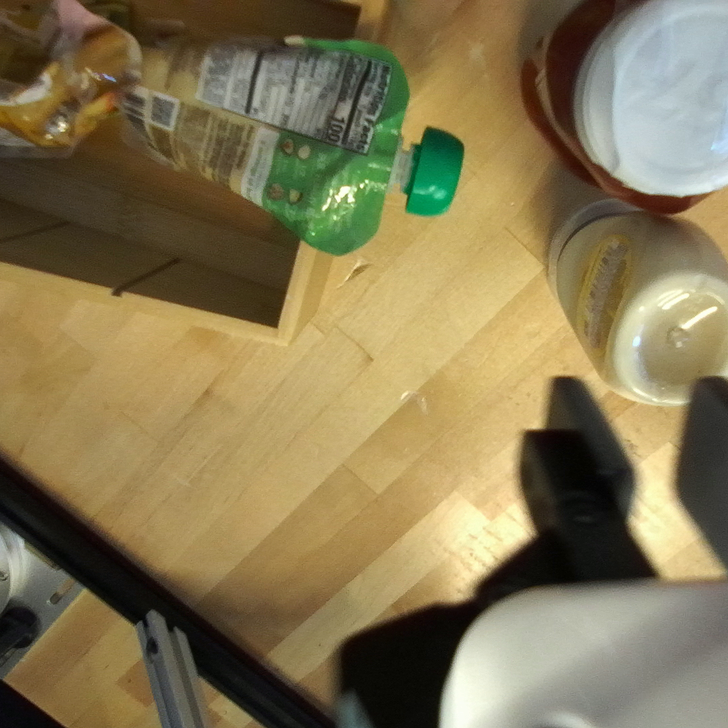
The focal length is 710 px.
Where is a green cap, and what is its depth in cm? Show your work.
Position in the image: (439, 150)
Edges: (424, 215), (444, 131)
Size in pixels = sqrt((444 - 424)^2 + (215 - 131)^2) = 86 px
Actual size: about 3.1 cm
Distance = focal length * actual size / size in pixels = 710 * 3.1 / 86 = 25.6 cm
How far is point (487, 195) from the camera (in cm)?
33.9
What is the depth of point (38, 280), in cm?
29.1
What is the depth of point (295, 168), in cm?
27.9
